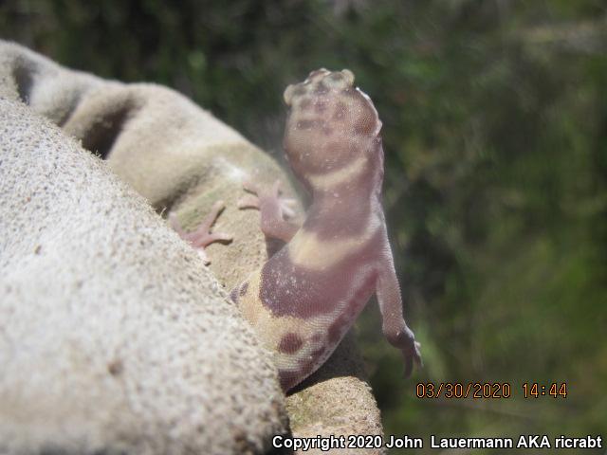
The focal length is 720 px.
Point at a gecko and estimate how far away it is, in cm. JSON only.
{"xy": [325, 233], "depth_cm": 10.3}
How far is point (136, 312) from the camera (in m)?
0.077
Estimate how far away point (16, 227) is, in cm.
8.8
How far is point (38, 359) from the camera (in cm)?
7.2
